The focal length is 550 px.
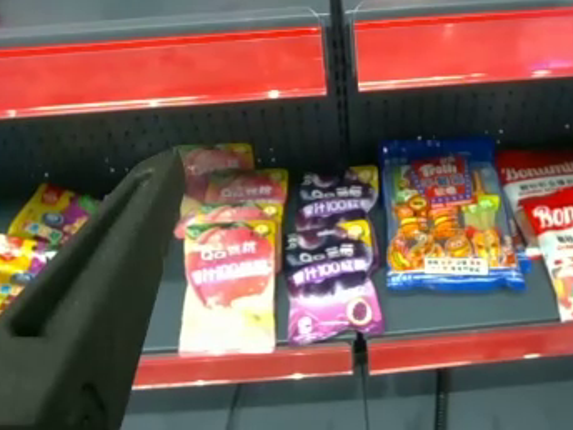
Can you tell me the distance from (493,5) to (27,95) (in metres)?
0.28

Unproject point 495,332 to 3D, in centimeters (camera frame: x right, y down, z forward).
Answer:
(24.1, 13.6, 59.7)

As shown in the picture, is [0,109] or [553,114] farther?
[553,114]

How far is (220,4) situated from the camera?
32.2 centimetres

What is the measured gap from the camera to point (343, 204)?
0.72 metres

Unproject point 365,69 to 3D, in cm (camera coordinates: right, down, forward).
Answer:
(4.7, -8.5, 30.9)

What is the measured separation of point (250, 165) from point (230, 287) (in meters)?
0.21

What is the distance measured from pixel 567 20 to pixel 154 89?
0.24m

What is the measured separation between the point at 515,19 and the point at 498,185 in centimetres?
43.7

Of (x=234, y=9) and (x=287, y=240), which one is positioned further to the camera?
(x=287, y=240)

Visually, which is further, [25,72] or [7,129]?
[7,129]

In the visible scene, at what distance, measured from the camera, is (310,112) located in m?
0.74

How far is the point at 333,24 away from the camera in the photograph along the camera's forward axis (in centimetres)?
32.2

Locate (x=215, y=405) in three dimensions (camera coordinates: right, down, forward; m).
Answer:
(-0.120, 0.341, 1.001)

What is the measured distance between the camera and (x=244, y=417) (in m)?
0.98

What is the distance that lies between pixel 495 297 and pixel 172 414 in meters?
0.64

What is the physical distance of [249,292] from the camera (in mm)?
651

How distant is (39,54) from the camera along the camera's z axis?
1.070 ft

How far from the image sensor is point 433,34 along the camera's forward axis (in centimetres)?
29.2

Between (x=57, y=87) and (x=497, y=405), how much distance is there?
0.88 meters

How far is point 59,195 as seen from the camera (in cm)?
82.5
